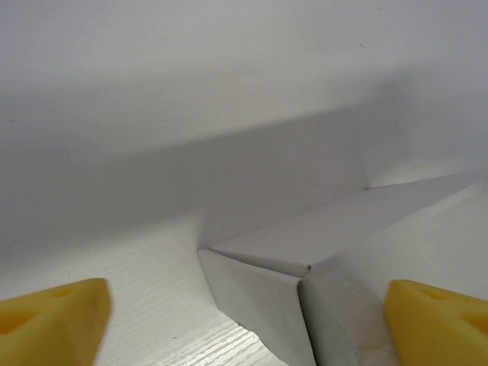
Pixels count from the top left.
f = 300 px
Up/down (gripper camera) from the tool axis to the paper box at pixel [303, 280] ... up
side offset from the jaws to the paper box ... 15 millimetres right
